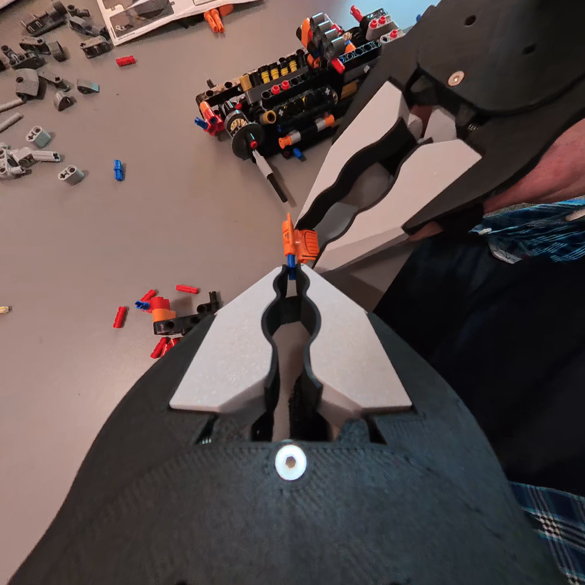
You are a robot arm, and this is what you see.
Distance from camera to the point at column 49, row 117 minus distance to the point at column 538, row 106: what is it? Give it in cm. Use a full sentence.
The camera's distance to the point at column 49, row 117 is greater than its distance to the point at column 538, row 106 by 11.7cm.
please estimate depth for the point at column 534, row 287
Give it in cm. Use a full sentence.
From where the picture was taken, the point at column 534, row 287 is about 18.7cm away.
depth check: the point at column 367, row 409 beyond the point at column 420, row 183? (yes/no)
no
How far away does the point at column 571, row 493 sit from the point where this was shot? Give it in cm. Use a full sentence.
Along the camera's viewing axis, the point at column 571, row 493 is 11.6cm out.
What's the z-distance of the point at column 239, row 303 from the camera? Give it in cm. Use a full sentence.
The point at column 239, row 303 appears at a camera distance of 10.1cm.
What's the as-the-crow-flies distance from the point at column 367, row 409 to the point at column 239, row 303? Give it in cm. Use a full sentence.
Measured point to point, the point at column 367, row 409 and the point at column 239, row 303 are 6.1cm apart.
